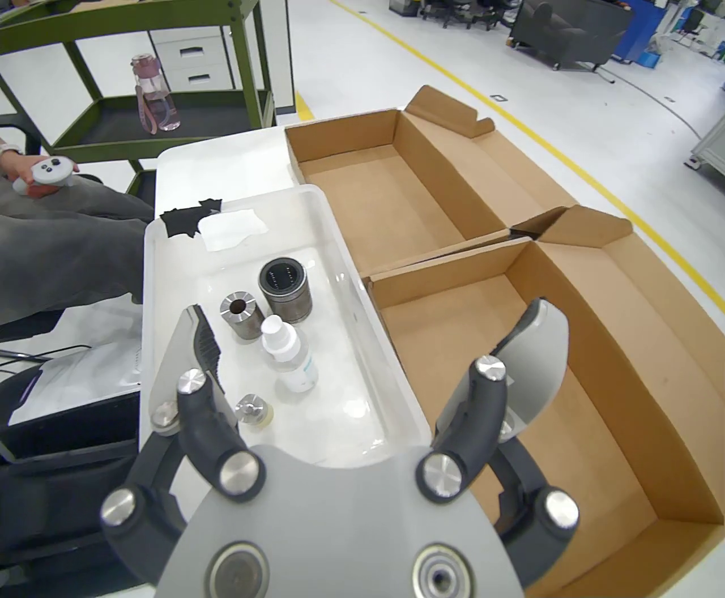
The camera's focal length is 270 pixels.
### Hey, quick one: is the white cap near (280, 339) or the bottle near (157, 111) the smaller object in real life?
The white cap.

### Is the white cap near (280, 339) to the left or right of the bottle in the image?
Right.

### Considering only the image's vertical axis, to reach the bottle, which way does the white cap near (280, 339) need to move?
Up.

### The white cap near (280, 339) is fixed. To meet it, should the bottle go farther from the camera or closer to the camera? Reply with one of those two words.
Closer.

